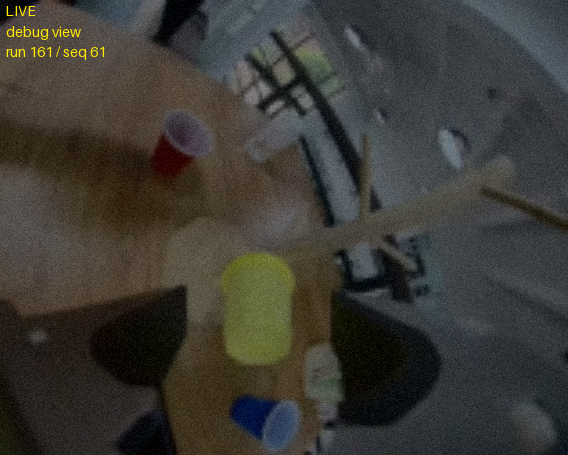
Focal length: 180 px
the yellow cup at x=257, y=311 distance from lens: 4.6 in
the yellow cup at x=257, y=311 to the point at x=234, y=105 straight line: 21.2 in
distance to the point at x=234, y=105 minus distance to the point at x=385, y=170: -209.6 in
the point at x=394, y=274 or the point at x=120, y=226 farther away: the point at x=394, y=274
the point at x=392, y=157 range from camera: 219.3 in
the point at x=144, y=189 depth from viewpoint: 7.5 in
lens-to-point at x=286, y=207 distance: 19.6 in
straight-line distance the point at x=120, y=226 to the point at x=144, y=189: 2.4 in
